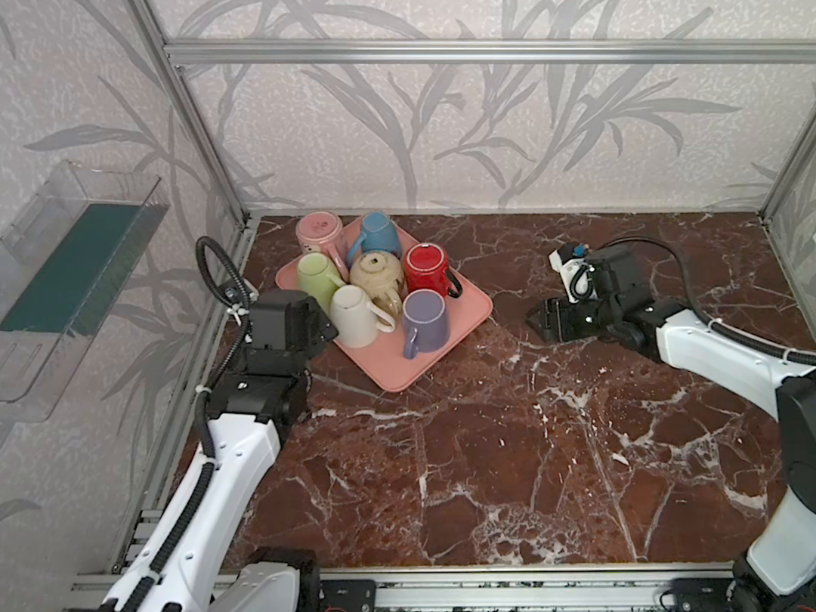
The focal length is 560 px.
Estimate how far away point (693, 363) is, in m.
0.635
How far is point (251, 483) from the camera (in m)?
0.518
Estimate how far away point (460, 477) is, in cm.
87.3
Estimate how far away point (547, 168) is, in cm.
120.5
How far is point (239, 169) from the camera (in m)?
1.187
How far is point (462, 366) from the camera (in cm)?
99.9
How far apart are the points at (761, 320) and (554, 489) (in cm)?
53.0
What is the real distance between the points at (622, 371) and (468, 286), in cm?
32.9
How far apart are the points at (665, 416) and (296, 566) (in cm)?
60.8
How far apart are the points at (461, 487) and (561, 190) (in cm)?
67.3
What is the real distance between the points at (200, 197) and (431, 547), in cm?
81.3
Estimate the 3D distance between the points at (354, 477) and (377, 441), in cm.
6.6
